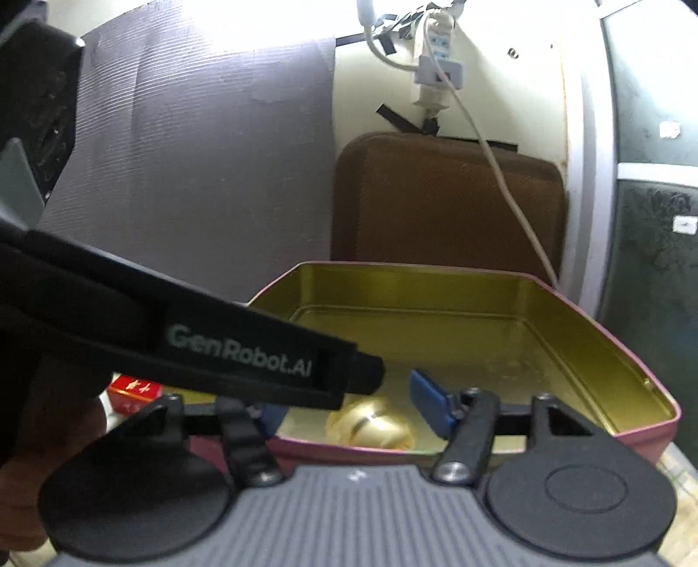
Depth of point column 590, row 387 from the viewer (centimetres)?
Point column 590, row 387 appears at a camera distance of 23.6 centimetres.
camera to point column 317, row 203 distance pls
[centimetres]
The camera is separated from point column 317, row 203 by 44.4 centimetres.
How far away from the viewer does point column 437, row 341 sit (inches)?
The camera is separated from point column 437, row 341 by 14.1 inches.
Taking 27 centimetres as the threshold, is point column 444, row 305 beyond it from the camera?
Yes
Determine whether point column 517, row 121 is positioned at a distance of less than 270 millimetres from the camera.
No
